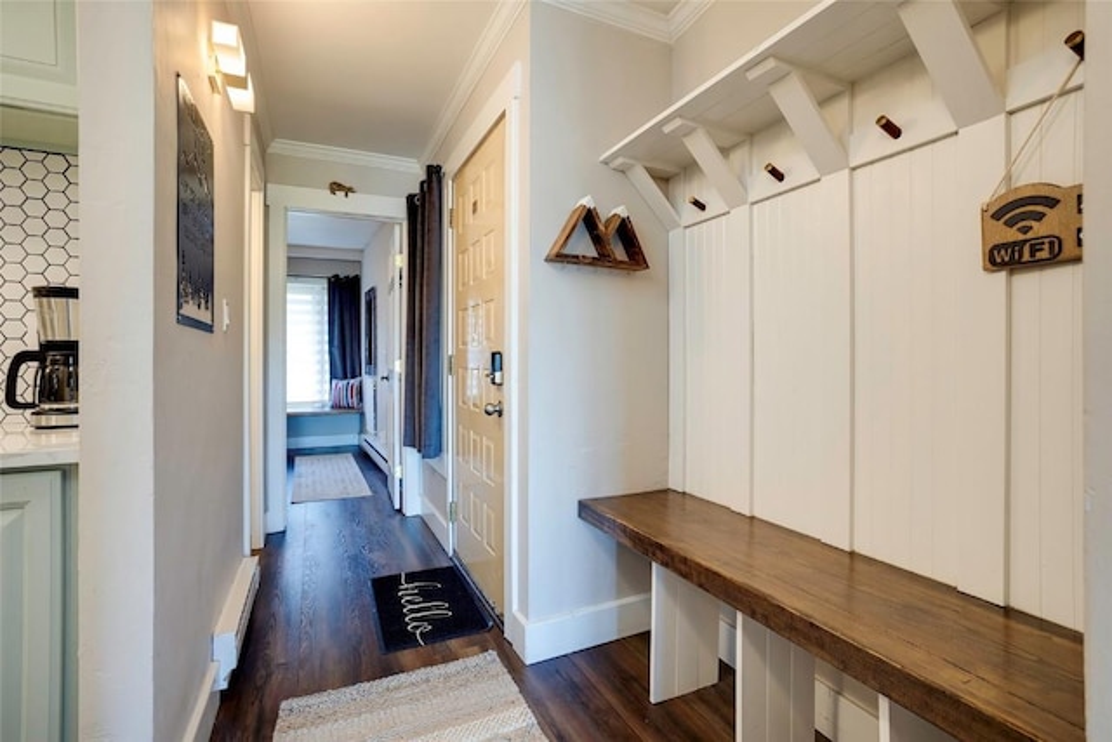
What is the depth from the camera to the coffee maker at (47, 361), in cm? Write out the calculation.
Opposite edges: (43, 285), (40, 429)
Actual size across the view: about 35.8 cm
Size in pixels = sqrt((43 - 40)^2 + (429 - 285)^2) = 144 px
Focal length: about 510 px
Distance from the camera = focal length * actual size / size in pixels = 510 * 35.8 / 144 = 126.8 cm
